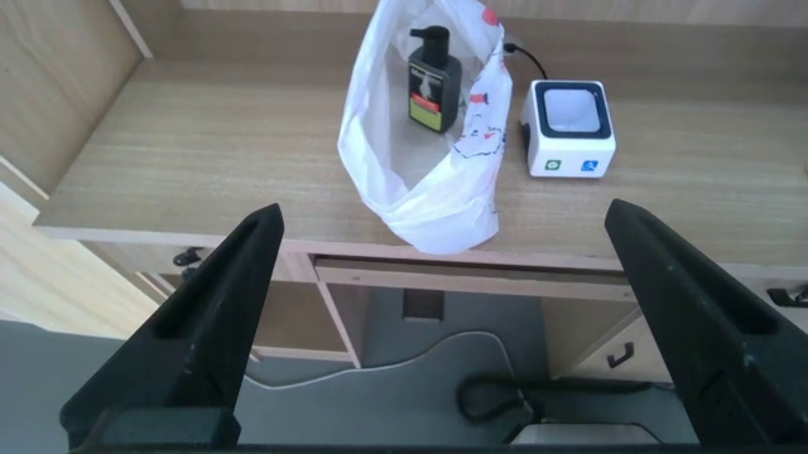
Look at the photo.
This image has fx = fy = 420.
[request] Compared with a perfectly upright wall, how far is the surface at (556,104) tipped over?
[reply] 82°
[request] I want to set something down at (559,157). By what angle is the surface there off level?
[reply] 80°
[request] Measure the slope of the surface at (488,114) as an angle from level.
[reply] 14°
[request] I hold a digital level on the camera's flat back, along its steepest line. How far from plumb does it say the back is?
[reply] 57°
